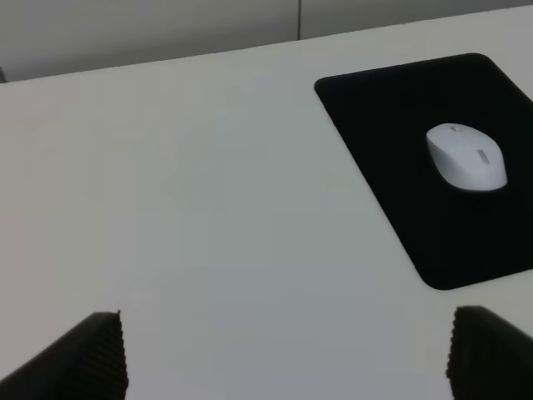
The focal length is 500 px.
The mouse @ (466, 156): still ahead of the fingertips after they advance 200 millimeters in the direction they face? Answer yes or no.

Yes

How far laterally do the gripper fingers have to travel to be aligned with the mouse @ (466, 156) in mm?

Right: 190 millimeters

